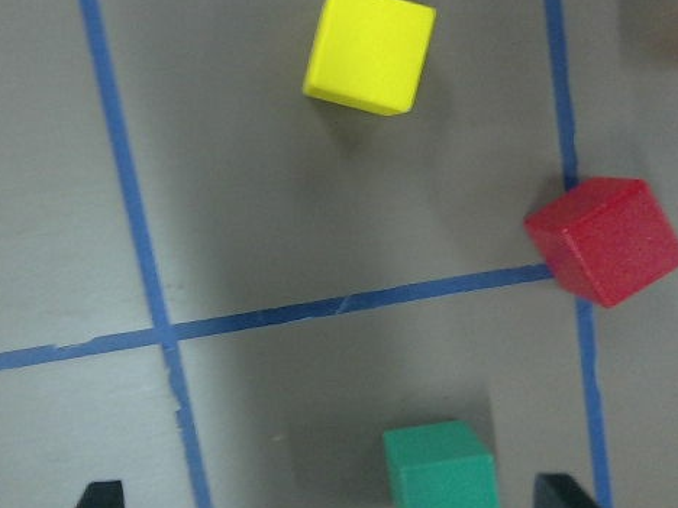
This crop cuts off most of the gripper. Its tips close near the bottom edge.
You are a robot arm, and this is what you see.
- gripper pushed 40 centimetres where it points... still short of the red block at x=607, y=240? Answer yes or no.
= no
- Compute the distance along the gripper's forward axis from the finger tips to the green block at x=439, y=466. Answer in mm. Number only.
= 180
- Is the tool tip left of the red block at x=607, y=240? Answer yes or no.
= yes
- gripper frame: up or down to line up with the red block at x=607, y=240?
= up
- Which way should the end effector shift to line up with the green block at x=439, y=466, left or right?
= right
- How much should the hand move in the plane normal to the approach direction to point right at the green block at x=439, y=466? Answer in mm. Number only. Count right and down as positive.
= 73, 74
